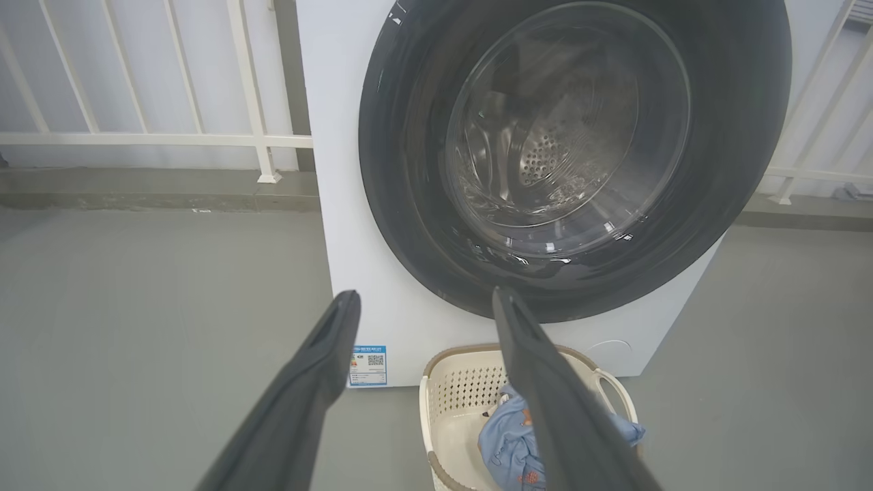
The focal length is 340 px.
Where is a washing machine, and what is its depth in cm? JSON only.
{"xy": [547, 130], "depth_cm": 43.1}
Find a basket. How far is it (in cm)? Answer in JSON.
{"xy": [465, 374], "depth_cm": 56.2}
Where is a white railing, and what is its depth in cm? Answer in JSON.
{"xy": [259, 140], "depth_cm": 104.9}
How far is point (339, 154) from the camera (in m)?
0.38
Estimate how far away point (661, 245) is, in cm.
43.9
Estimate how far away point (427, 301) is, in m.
0.50
